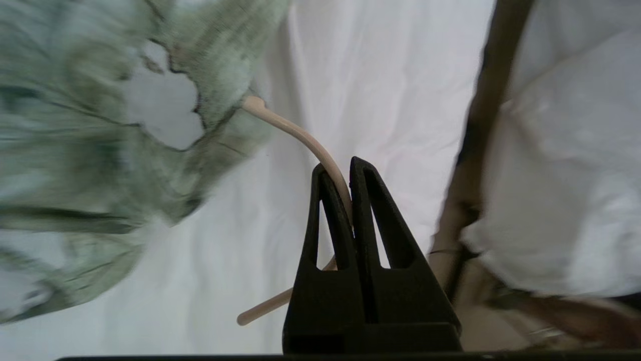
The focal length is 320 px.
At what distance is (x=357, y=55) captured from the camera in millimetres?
277

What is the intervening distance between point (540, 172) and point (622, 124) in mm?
176

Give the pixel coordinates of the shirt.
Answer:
[100, 151]

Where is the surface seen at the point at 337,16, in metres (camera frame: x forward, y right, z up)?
(0.261, 0.014, 0.134)

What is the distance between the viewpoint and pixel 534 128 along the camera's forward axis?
75.4 centimetres

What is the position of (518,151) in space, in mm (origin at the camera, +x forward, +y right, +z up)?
(795, 490, 76)

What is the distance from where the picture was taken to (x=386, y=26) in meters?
0.280

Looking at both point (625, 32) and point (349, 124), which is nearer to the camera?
point (349, 124)

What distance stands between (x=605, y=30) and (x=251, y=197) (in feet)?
2.485

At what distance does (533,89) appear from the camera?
2.448 ft

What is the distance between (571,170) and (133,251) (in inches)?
32.45

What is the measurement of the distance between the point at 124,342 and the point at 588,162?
2.787ft

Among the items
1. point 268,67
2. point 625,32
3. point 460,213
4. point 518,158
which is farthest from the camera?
point 460,213

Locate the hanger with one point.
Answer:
(300, 137)

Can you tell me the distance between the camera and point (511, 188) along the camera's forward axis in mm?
817

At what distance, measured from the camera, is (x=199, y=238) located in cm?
26.9

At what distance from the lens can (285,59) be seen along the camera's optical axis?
256 mm

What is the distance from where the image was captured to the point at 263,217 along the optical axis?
0.935 feet

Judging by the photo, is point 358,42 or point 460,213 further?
point 460,213
